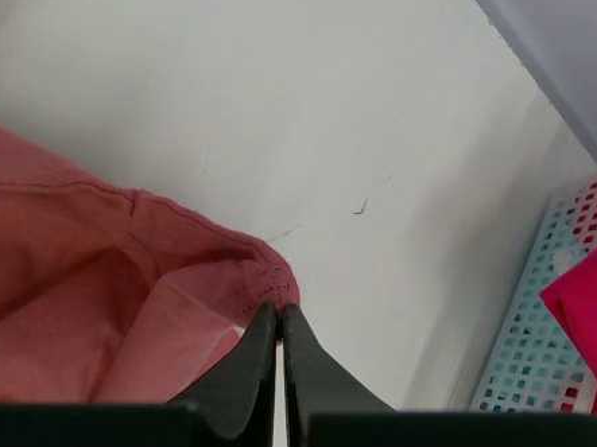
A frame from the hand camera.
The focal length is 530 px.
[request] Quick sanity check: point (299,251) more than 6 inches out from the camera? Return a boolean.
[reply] True
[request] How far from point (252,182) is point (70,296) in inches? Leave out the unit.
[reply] 5.0
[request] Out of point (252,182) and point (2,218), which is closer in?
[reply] point (2,218)
